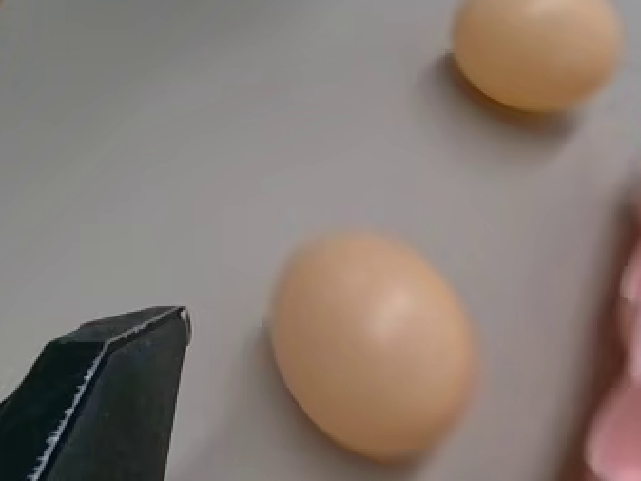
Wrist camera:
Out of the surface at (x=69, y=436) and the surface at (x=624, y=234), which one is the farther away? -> surface at (x=624, y=234)
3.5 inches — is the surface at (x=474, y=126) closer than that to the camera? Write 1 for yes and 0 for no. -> 0
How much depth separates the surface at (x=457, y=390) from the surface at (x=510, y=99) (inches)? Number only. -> 2.8
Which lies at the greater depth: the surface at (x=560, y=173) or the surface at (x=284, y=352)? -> surface at (x=560, y=173)
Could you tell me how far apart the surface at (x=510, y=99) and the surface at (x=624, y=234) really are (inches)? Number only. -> 2.0
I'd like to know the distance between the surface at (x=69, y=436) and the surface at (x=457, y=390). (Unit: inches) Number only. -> 3.6
